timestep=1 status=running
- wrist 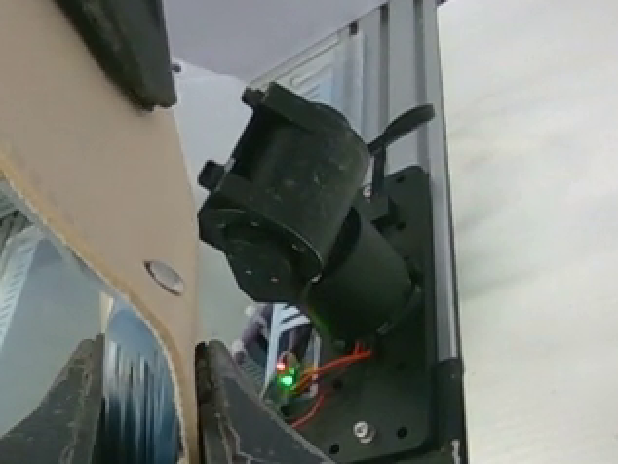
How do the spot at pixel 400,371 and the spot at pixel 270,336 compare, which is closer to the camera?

the spot at pixel 400,371

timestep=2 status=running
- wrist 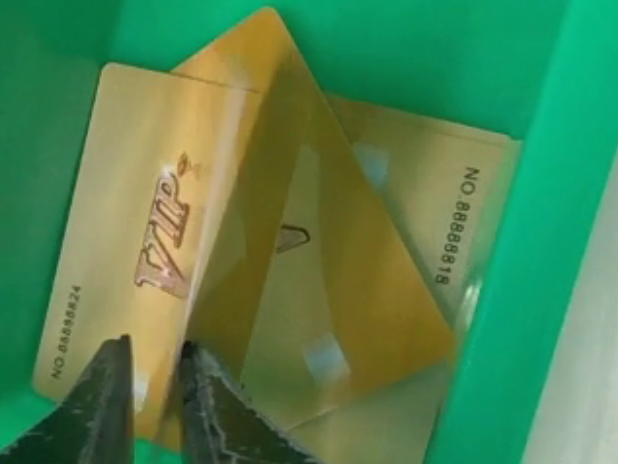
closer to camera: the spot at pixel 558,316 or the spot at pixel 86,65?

the spot at pixel 558,316

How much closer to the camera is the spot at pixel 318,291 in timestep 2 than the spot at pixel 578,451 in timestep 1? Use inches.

7.8 inches

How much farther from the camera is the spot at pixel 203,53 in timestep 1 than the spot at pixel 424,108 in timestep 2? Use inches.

22.6 inches

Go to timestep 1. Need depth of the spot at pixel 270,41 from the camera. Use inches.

29.5 inches

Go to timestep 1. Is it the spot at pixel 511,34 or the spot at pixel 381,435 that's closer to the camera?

the spot at pixel 381,435

